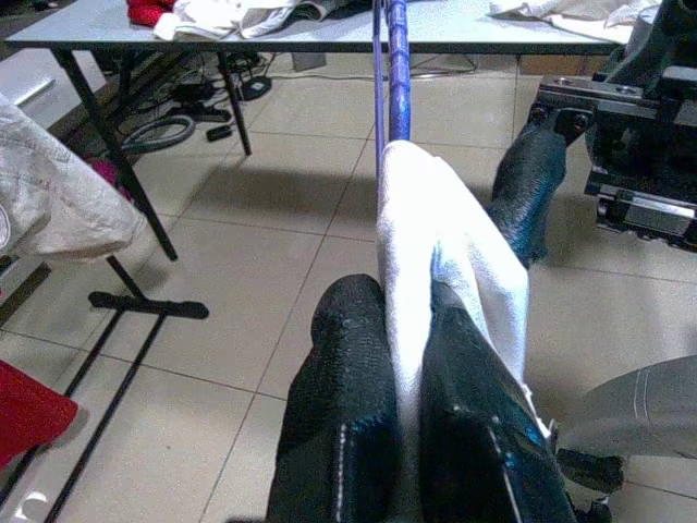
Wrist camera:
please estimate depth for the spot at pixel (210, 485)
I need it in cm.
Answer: roughly 93.8 cm
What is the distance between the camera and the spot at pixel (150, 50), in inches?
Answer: roughly 32.9 in
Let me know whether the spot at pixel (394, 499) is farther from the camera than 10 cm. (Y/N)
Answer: N
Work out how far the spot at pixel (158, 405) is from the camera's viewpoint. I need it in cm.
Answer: roughly 106.0 cm
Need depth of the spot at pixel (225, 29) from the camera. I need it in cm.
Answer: roughly 78.3 cm
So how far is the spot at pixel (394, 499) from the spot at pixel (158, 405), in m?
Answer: roughly 1.145 m
